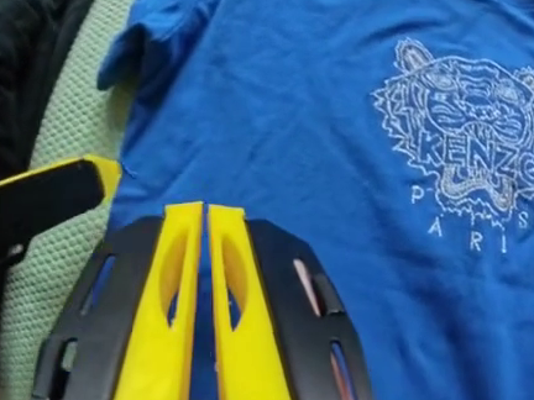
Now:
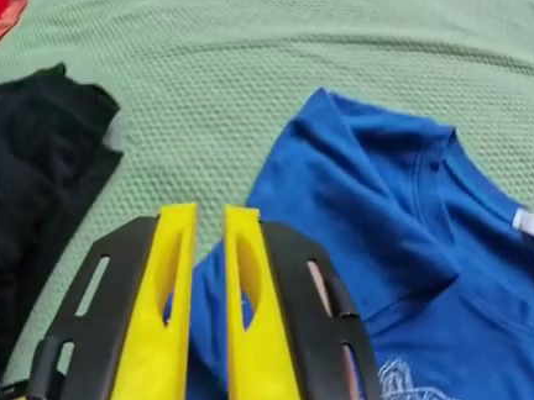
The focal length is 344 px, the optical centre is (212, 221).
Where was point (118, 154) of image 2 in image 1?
out of view
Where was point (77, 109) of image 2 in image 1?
out of view
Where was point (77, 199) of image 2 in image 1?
[65, 30]
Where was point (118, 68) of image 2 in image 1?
out of view
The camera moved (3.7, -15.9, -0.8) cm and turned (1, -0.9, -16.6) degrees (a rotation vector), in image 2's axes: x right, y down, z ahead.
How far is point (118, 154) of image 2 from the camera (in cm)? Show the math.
Same point in image 1: out of view, so can't triangulate
Depth ~ 26.2 cm
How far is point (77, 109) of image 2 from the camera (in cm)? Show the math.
Same point in image 1: out of view, so can't triangulate
Depth ~ 23.4 cm
